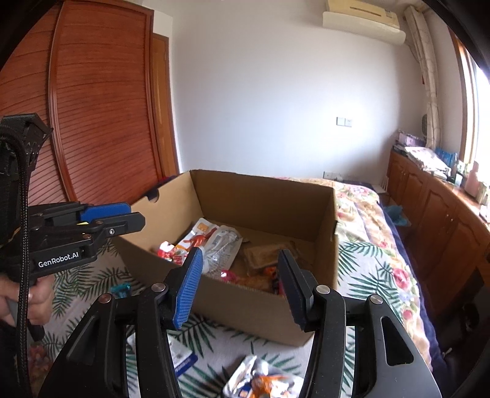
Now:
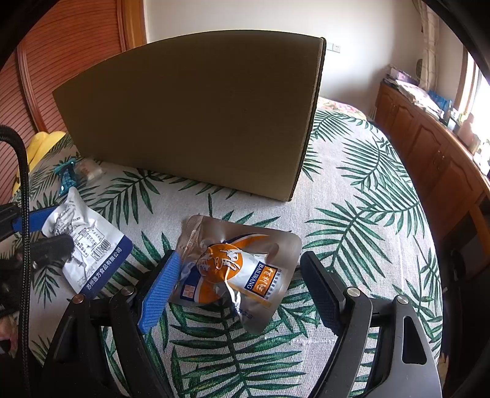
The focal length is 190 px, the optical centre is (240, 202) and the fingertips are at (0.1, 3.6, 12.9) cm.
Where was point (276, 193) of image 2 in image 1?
[294, 344]
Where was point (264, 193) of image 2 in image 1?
[286, 343]
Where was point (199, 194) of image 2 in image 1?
[244, 341]
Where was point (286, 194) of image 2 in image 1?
[300, 345]
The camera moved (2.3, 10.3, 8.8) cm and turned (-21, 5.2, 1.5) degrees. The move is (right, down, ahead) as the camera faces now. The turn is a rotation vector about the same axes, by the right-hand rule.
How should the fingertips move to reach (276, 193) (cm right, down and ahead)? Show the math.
Match in image 1: (294, 344)
Lens distortion: too large to triangulate
Depth ~ 14.4 cm
Right of the camera = (x - centre x) * depth / focal length = (276 - 240) * 14.4 / 190 = 2.7 cm
Down from the camera = (y - centre y) * depth / focal length = (193 - 202) * 14.4 / 190 = -0.7 cm
From the fingertips = (right, down, depth) - fingertips = (2.7, -0.7, 14.4) - (0.1, 3.6, 12.9) = (2.6, -4.3, 1.5) cm
Between the fingers? no
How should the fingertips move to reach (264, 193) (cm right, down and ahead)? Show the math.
Match in image 1: (286, 343)
Lens distortion: too large to triangulate
Depth ~ 14.8 cm
Right of the camera = (x - centre x) * depth / focal length = (264 - 240) * 14.8 / 190 = 1.9 cm
Down from the camera = (y - centre y) * depth / focal length = (193 - 202) * 14.8 / 190 = -0.7 cm
From the fingertips = (right, down, depth) - fingertips = (1.9, -0.7, 14.8) - (0.1, 3.6, 12.9) = (1.8, -4.3, 1.9) cm
Between the fingers? no
